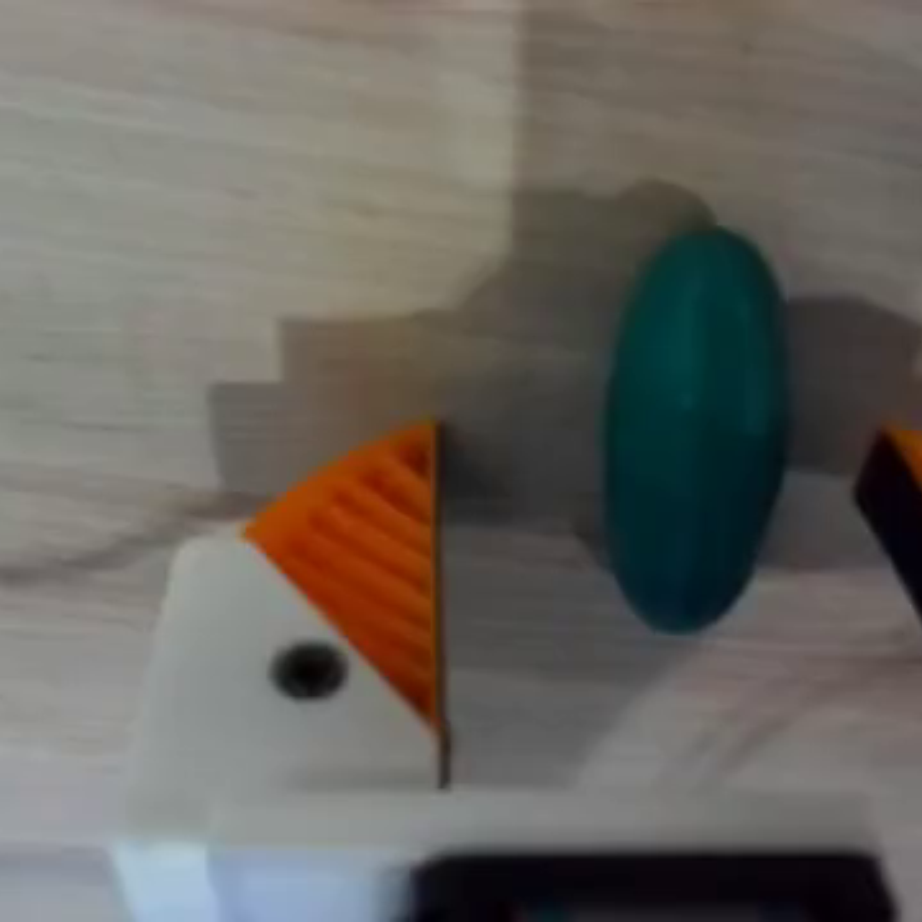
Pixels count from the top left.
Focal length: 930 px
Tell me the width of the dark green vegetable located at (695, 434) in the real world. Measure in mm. 31 mm
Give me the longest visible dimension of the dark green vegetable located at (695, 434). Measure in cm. 7.7 cm
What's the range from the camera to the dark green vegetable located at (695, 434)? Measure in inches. 6.3 in
